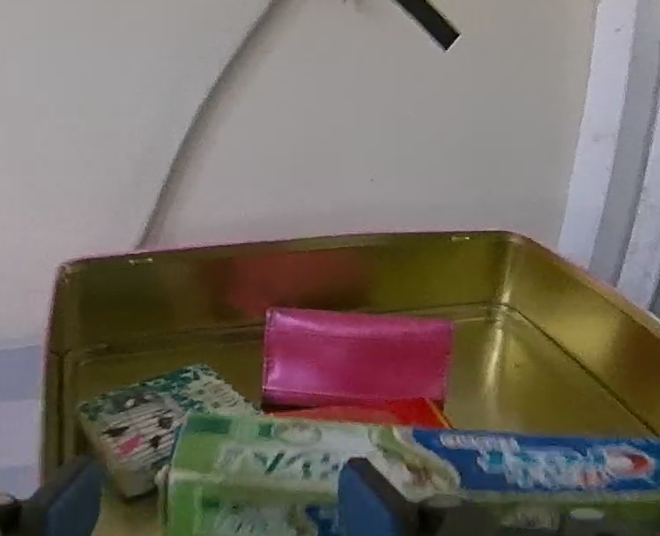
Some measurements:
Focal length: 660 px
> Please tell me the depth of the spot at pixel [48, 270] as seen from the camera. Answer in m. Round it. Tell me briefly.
Close to 0.39 meters.
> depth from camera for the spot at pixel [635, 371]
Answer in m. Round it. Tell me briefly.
About 0.34 meters.
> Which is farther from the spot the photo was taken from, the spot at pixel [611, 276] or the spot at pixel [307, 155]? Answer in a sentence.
That's the spot at pixel [611, 276].
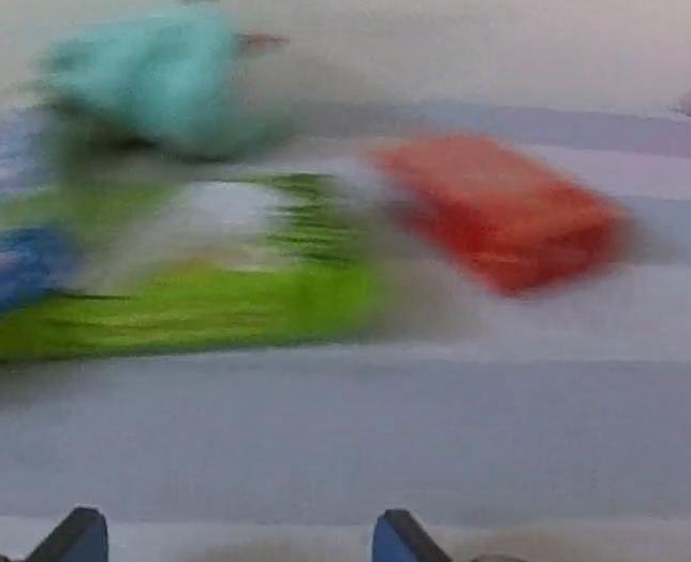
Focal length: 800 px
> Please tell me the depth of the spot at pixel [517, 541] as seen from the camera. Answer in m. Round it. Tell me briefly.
Close to 0.18 meters.
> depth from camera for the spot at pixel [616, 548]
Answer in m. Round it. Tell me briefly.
About 0.18 meters.
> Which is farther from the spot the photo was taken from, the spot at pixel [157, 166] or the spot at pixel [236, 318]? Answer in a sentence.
That's the spot at pixel [157, 166].
